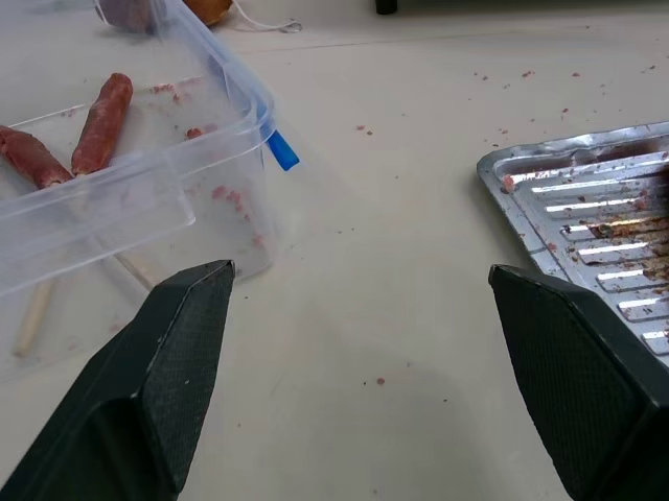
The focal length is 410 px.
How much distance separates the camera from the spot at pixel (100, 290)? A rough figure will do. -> 6 in
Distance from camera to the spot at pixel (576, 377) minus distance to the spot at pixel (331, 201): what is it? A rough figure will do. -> -4 in
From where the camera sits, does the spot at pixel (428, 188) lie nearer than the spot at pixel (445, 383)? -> No
